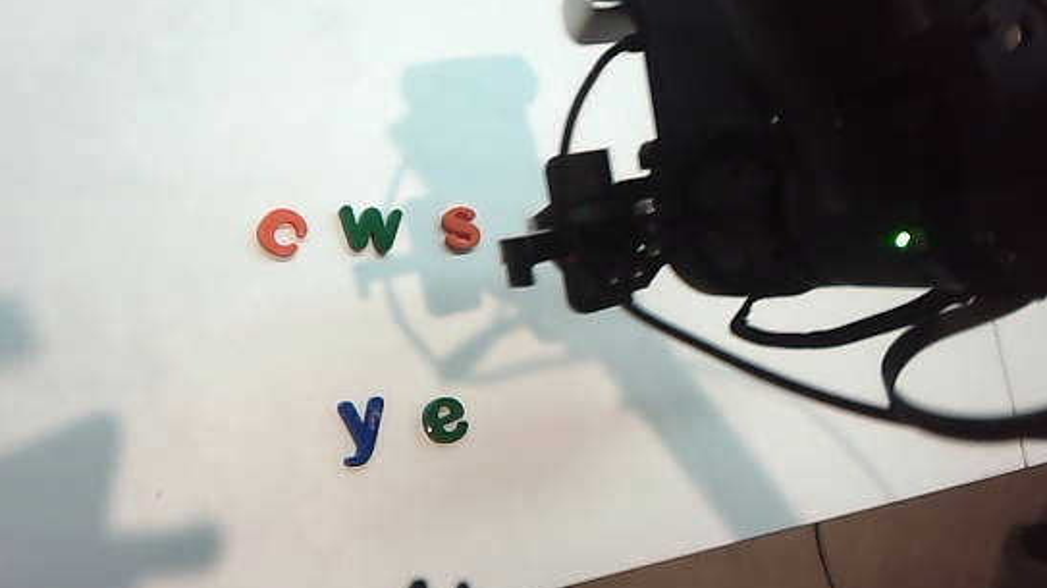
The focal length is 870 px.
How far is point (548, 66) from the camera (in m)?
0.53
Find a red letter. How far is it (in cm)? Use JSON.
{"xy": [278, 218], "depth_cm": 44.0}
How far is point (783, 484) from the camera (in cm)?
53.9
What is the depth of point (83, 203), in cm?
40.7
